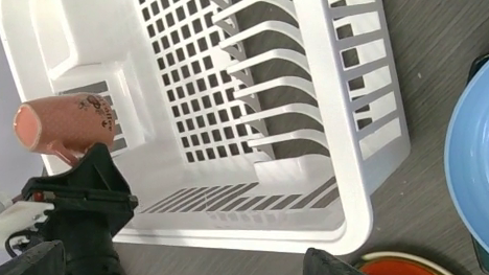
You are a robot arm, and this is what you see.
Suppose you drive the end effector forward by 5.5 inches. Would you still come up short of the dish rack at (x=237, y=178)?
yes
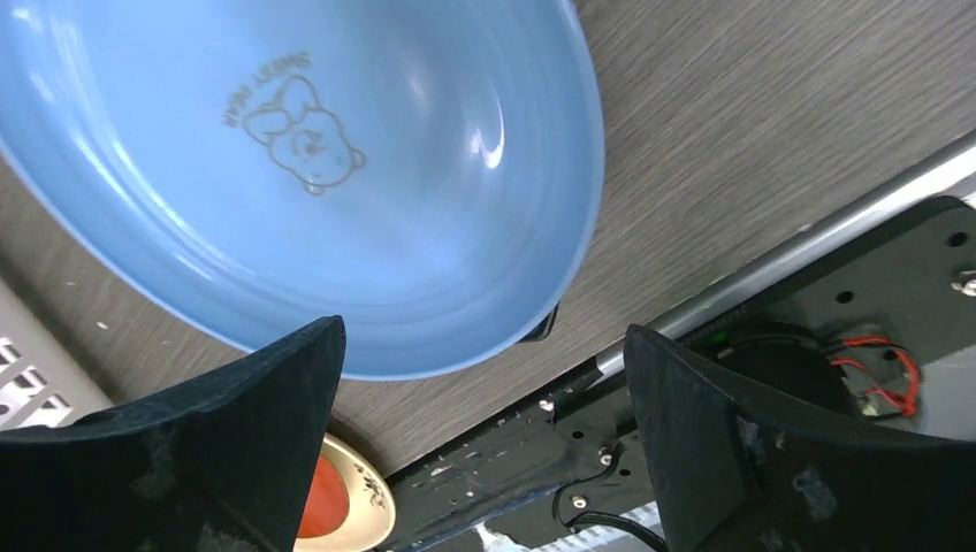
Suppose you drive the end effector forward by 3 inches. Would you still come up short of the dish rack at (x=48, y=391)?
no
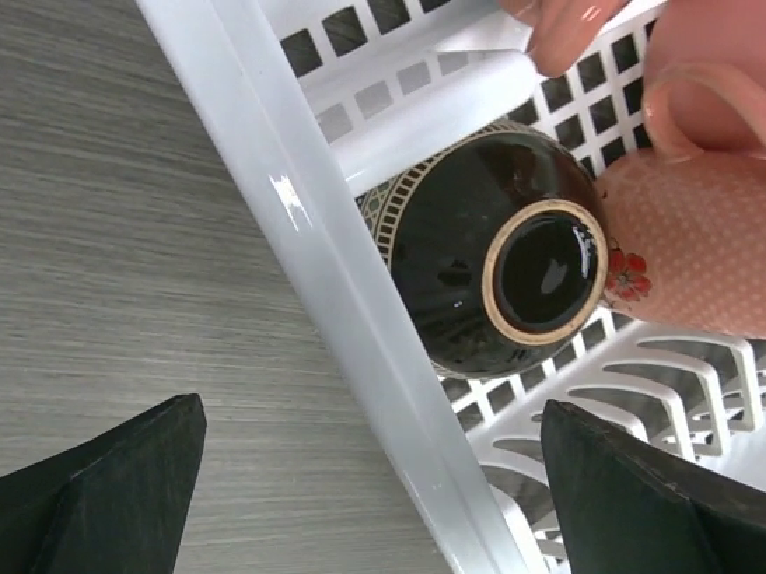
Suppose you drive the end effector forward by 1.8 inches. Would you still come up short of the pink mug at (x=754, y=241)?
yes
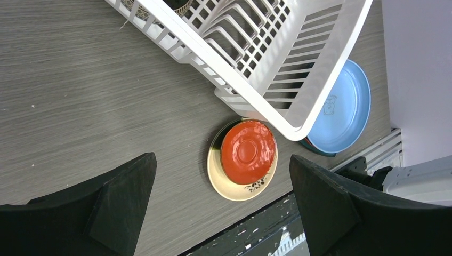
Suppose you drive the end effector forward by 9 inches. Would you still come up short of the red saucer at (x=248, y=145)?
no
